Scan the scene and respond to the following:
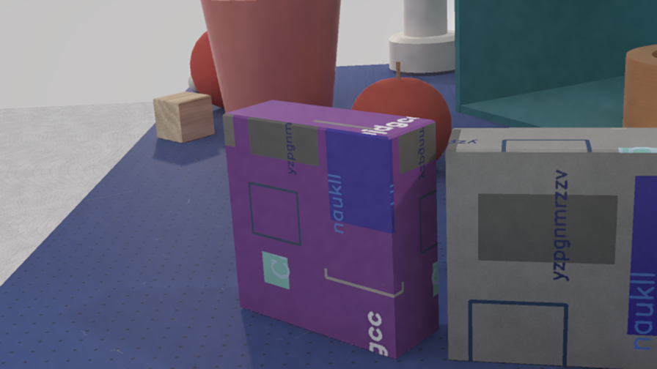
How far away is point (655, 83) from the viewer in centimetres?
53.5

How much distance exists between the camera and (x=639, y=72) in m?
0.55

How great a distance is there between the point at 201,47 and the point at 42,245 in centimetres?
29.3

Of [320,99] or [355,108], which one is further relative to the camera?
[320,99]

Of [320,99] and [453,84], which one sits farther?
[453,84]

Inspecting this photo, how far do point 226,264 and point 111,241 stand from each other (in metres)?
0.07

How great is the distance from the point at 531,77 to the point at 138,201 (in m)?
0.35

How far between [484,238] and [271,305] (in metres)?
0.10

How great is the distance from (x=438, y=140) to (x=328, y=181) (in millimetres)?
208

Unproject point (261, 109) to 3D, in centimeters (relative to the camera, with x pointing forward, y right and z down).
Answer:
(34.0, -2.6, -2.9)

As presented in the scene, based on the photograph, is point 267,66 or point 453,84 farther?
point 453,84

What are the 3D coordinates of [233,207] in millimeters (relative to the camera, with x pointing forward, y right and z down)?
(347, -37, 9)

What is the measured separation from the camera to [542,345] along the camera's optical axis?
0.987 ft

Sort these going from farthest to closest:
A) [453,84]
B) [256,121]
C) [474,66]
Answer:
[453,84]
[474,66]
[256,121]

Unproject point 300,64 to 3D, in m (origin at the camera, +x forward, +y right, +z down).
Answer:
(0.539, -0.017, -0.074)

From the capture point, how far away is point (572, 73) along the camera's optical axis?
28.38 inches

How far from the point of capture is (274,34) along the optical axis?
528mm

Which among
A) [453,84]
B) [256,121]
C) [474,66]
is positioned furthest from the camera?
[453,84]

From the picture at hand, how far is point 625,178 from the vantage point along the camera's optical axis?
0.28m

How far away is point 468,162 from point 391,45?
1.854 feet

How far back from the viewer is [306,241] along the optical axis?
0.33 meters

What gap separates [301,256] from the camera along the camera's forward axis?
0.33 m

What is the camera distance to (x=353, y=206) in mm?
306
